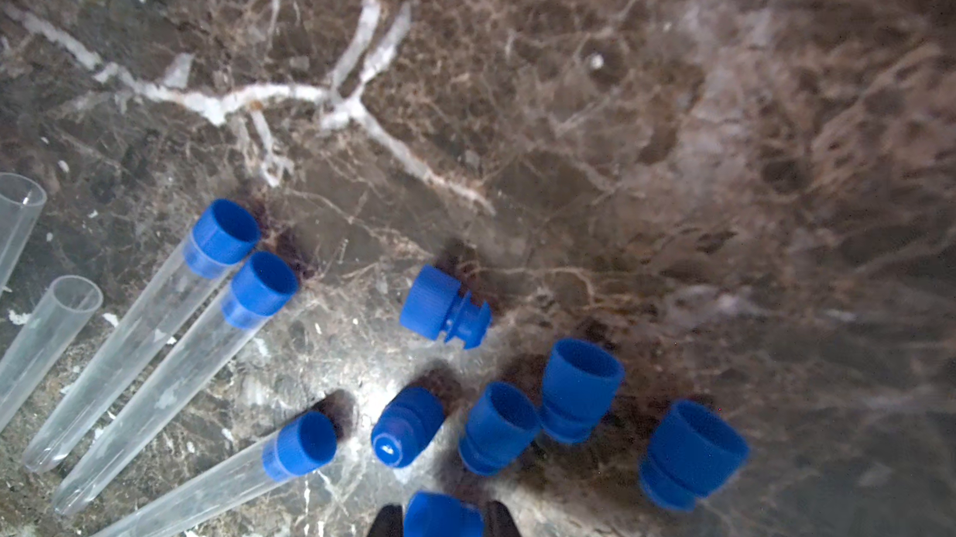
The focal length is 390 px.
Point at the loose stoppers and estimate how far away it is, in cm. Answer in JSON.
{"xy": [496, 426], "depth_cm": 9.2}
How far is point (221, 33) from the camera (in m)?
0.114
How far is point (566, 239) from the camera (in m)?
0.093
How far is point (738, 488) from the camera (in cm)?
9.1
